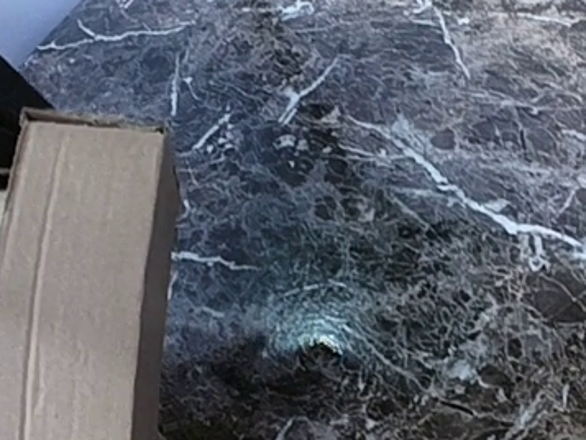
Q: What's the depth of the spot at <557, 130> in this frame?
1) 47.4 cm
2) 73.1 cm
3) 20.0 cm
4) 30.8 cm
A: 4)
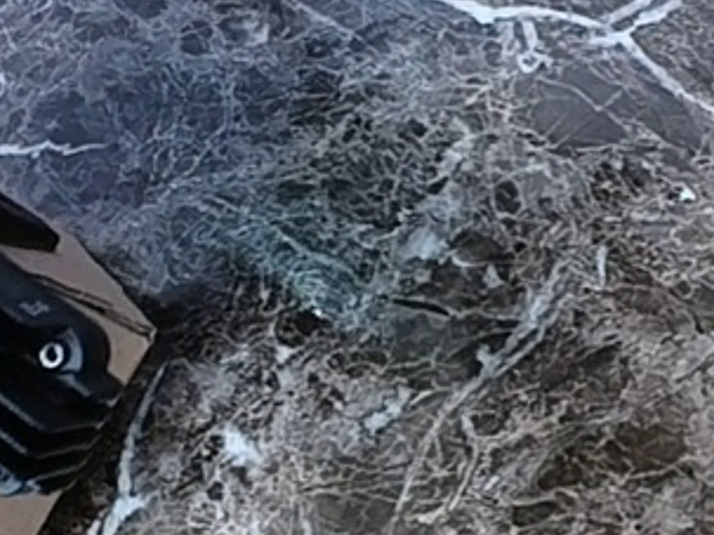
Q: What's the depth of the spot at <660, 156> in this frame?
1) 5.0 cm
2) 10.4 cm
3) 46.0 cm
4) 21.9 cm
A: 4)
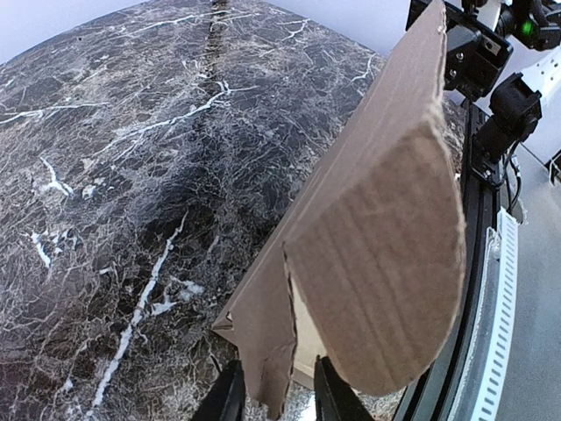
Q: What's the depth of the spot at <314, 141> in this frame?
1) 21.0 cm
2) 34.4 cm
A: 2)
